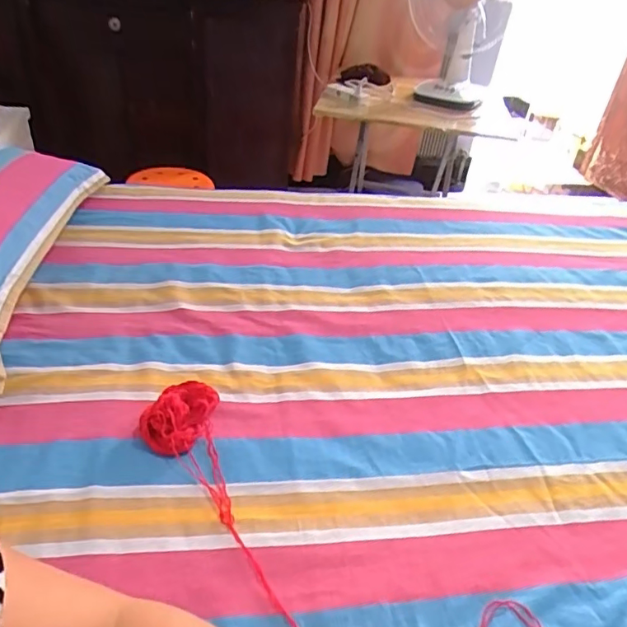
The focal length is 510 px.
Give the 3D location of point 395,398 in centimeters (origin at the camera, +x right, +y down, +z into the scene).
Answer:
(11.8, 12.2, 73.5)

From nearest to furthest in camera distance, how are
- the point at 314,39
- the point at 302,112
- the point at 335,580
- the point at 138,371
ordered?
1. the point at 335,580
2. the point at 138,371
3. the point at 314,39
4. the point at 302,112

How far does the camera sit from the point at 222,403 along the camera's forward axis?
0.679 metres

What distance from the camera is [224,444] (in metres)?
0.630

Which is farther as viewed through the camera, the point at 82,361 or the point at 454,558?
the point at 82,361

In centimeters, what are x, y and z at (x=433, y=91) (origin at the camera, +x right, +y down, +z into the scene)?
(42.8, -79.3, 182.3)

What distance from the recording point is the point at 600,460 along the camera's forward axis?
65.5 cm

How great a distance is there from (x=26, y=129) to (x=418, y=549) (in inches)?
63.62

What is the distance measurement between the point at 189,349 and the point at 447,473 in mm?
403

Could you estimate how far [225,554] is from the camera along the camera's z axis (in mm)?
522

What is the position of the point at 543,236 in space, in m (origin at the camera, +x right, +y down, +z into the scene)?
(0.519, -0.175, 1.156)

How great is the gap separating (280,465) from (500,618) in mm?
272

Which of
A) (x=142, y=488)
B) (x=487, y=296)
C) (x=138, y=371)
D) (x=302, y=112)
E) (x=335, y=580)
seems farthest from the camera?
(x=302, y=112)

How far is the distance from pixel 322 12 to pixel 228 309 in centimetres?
132.3

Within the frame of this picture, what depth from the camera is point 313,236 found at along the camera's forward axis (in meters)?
1.068

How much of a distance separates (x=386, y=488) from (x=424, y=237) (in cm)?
64.2

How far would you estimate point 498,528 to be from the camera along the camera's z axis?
57.4cm

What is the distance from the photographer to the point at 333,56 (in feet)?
6.313

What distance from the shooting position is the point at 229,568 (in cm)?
51.0

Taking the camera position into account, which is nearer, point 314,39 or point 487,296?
point 487,296

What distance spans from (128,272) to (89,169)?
0.336m

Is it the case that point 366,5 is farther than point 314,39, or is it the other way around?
point 366,5

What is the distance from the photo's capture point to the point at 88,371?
0.703m
